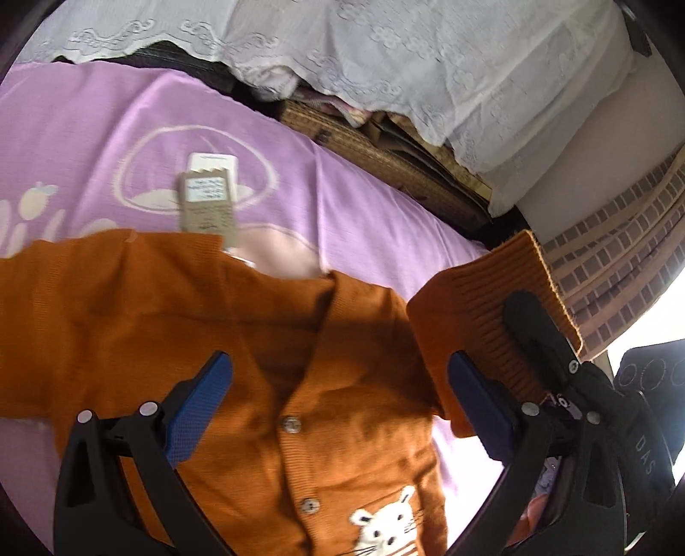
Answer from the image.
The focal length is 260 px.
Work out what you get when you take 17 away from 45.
Taking 17 away from 45 leaves 28.

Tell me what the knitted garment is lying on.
It is lying on a light purple sheet.

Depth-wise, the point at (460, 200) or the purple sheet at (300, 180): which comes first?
the purple sheet at (300, 180)

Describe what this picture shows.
A black gripper is over a buttoned, rust-orange cardigan with a white animal design, spread out on a purple sheet with patterned and white lacy fabrics nearby.

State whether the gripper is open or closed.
The gripper is open.

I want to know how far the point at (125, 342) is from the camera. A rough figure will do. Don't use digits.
twelve centimetres

